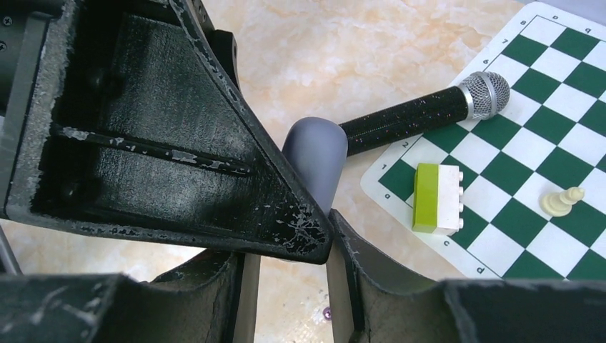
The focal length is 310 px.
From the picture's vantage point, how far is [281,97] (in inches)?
16.61

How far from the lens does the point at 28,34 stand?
7.2cm

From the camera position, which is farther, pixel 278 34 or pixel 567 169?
pixel 278 34

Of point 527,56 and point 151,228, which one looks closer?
point 151,228

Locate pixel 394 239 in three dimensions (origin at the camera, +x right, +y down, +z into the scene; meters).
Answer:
(0.095, 0.068, 0.322)

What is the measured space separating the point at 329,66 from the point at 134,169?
1.238 feet

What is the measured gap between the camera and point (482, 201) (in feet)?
1.03

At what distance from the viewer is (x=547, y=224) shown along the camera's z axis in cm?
29.5

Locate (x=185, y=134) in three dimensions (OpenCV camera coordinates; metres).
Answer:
(-0.034, -0.011, 0.089)

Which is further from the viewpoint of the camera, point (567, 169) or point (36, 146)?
point (567, 169)

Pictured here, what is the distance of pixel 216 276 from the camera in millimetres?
72

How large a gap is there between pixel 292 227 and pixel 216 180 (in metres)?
0.03

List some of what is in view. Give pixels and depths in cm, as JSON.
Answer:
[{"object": "pale pawn", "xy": [562, 201], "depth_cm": 27.6}, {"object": "case", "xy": [315, 161], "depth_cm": 11.8}, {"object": "black microphone", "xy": [421, 114], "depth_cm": 32.7}, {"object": "green-and-white brick", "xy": [436, 198], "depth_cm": 29.6}]

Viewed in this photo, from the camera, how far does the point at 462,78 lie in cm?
37.2

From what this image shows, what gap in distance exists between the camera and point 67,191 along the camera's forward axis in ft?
0.27

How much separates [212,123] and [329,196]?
54 millimetres

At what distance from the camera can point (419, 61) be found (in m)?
0.40

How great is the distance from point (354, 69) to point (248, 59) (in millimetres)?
161
